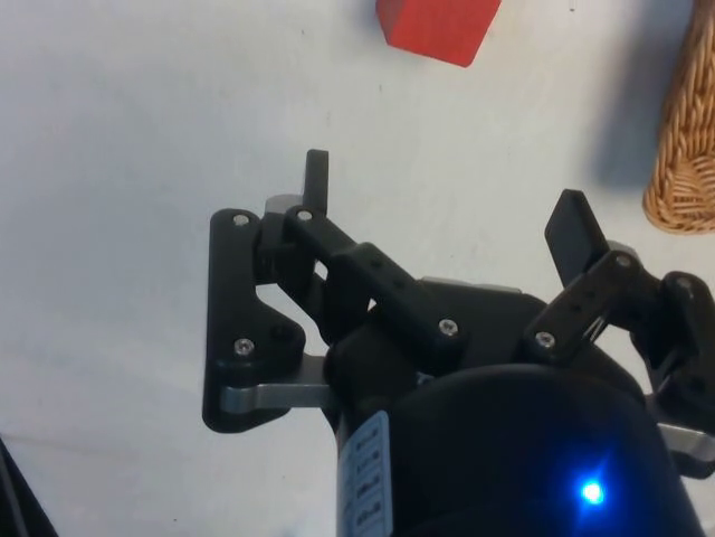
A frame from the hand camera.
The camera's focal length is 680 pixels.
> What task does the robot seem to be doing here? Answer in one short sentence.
It seems to be getting ready to pick up the red block, perhaps to put it in the basket.
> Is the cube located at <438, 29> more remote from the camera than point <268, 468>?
no
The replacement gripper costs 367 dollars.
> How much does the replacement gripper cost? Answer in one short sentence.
The replacement gripper costs 367 dollars.
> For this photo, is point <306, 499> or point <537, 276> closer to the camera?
point <537, 276>
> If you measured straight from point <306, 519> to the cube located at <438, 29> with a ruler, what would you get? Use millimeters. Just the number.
579
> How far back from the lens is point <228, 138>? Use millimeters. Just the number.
433
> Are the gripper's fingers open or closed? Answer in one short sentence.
The gripper's fingers are open.
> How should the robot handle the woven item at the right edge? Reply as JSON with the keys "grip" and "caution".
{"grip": "Hold it gently by the rim or a firm edge", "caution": "Avoid squeezing hard, as the woven strands could bend or break"}
